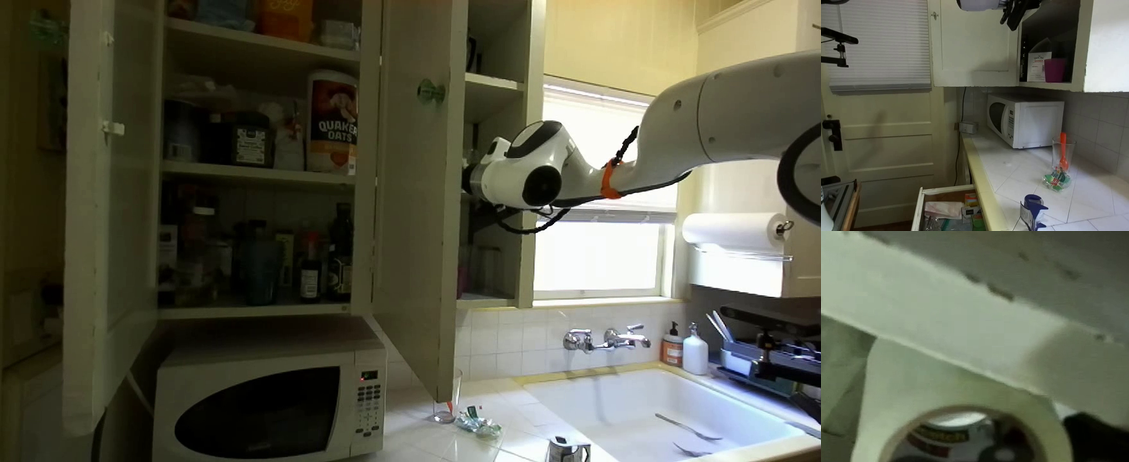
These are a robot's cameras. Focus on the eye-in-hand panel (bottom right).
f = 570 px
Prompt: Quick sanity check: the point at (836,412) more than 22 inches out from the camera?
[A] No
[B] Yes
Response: [A]

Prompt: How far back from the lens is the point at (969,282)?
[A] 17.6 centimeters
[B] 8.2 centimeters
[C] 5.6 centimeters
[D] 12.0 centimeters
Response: [D]

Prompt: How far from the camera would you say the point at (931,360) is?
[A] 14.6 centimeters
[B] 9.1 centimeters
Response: [A]

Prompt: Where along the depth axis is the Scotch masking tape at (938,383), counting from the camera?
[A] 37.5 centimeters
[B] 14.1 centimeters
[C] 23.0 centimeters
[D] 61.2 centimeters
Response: [B]

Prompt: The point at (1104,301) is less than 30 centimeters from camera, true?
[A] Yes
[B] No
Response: [A]

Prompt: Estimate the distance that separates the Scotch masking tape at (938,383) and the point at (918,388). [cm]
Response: 0.5 centimeters

